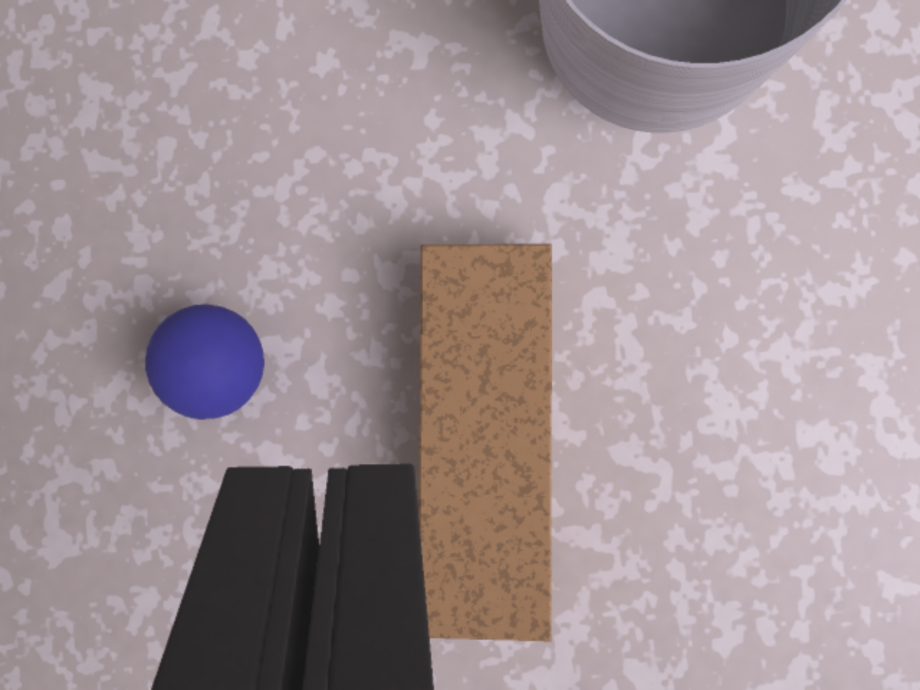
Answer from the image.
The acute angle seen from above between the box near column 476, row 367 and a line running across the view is 90 deg.
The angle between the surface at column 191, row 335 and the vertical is 65 deg.
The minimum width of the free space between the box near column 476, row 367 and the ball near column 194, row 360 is 0.056 m.
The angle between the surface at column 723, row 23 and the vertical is 90 deg.
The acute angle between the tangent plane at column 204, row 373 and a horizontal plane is 22 deg.
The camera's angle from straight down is 4 deg.
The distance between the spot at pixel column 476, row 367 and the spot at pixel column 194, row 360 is 0.091 m.
